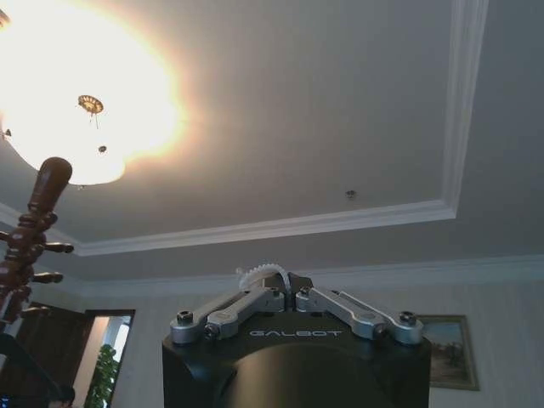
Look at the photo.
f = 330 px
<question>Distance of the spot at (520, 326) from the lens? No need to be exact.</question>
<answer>Maybe 2.8 metres.</answer>
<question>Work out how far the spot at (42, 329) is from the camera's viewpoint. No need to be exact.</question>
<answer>4.2 metres or so.</answer>
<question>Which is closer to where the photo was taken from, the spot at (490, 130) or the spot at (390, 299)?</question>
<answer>Should be the spot at (490, 130).</answer>
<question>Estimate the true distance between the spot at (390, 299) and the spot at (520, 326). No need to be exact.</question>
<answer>Roughly 1.1 metres in a straight line.</answer>
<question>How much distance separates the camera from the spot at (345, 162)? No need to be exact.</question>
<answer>The depth is 2.3 metres.</answer>
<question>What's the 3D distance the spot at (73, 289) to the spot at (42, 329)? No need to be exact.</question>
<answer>It's about 0.7 metres.</answer>
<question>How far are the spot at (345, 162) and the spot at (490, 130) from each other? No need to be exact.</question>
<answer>It comes to 0.8 metres.</answer>
